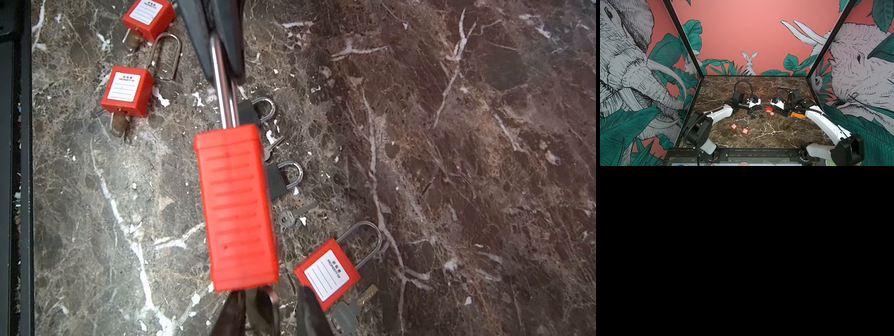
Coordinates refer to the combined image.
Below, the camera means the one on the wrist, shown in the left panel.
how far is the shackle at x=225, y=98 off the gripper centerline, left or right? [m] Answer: 0.014 meters to the left
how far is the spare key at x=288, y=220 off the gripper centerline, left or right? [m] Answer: 0.022 meters to the right
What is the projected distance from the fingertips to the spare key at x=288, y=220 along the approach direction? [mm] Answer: about 143 millimeters
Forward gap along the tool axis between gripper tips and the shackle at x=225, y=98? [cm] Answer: about 2.9 centimeters
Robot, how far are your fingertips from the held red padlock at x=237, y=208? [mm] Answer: about 38 millimeters
